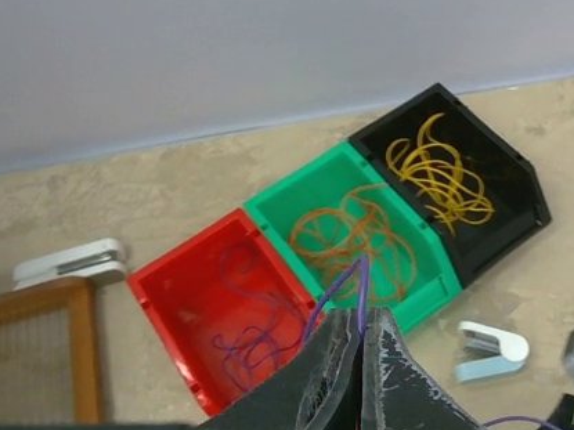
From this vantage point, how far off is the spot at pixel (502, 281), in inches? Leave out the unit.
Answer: 22.3
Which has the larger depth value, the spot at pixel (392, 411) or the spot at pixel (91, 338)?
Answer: spot at pixel (91, 338)
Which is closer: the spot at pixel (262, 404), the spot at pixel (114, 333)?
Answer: spot at pixel (262, 404)
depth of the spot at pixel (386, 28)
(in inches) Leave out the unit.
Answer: 24.2
